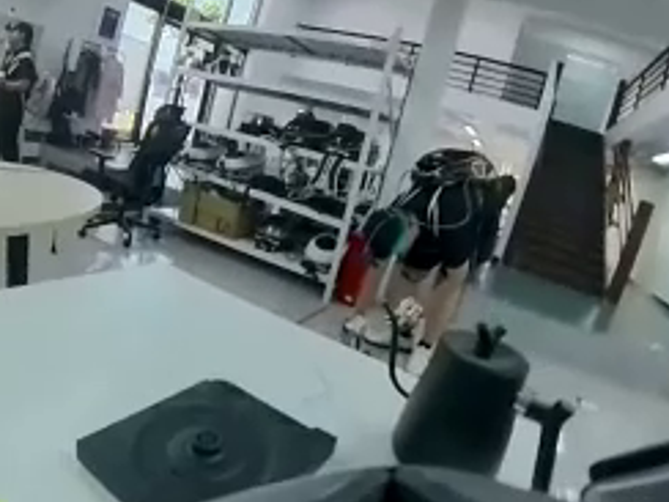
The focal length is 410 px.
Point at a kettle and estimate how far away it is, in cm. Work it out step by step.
Location: (456, 401)
Opposite edges: (417, 384), (517, 412)
Apparent size = √((517 − 417)² + (412 − 384)²) = 104 px
Real size ≈ 10.9 cm
Depth = focal length × real size / apparent size = 410 × 10.9 / 104 = 43.0 cm
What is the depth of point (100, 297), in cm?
59.6
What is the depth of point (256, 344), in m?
0.615
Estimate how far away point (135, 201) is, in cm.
285.4
